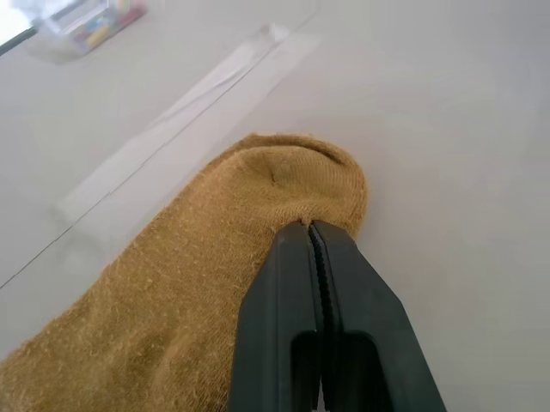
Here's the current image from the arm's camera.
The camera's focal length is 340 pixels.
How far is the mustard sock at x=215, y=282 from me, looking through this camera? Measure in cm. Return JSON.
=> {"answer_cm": 9.5}
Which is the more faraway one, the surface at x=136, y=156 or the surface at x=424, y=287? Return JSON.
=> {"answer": "surface at x=136, y=156"}
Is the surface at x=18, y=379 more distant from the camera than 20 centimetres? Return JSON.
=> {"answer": false}
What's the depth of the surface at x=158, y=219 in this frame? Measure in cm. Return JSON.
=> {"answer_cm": 12.0}
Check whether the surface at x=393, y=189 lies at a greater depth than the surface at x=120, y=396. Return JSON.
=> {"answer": true}
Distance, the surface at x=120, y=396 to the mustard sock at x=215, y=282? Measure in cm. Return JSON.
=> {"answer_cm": 3.5}
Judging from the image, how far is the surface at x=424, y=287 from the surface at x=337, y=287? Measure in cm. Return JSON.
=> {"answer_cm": 3.6}
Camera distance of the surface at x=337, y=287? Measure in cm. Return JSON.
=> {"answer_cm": 6.6}
